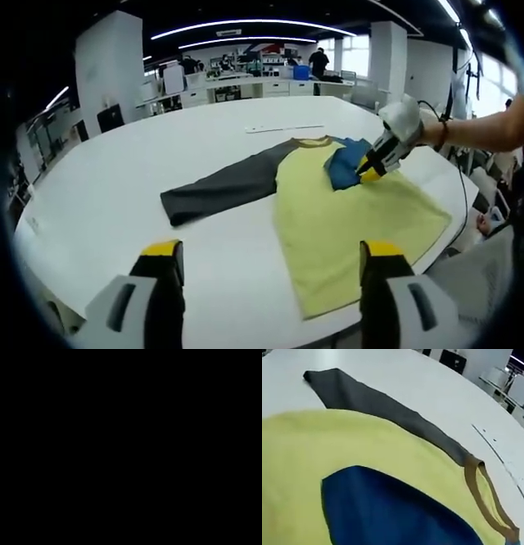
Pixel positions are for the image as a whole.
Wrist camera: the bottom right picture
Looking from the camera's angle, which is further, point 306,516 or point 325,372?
point 325,372

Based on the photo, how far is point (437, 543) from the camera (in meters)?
0.126

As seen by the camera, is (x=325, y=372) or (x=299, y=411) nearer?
(x=299, y=411)

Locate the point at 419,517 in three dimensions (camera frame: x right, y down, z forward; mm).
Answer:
(26, 62, 142)

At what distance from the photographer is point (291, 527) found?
106 mm

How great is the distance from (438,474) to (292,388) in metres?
0.315

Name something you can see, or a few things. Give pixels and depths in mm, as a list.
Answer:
- blue sleeve (402,515): 140 mm
- brown collar (486,495): 206 mm

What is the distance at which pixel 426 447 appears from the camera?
0.763 ft

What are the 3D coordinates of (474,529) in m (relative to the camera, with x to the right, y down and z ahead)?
(0.097, 0.085, 0.159)

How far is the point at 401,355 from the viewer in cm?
87.0

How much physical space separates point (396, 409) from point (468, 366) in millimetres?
2532

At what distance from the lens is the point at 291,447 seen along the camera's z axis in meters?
0.168

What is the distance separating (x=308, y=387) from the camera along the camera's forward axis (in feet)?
0.993

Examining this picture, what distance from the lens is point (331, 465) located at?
164 mm

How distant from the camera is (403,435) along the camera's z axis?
234 millimetres

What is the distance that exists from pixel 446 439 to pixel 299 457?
220 mm

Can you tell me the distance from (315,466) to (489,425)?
46.6cm

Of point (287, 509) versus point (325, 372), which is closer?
point (287, 509)
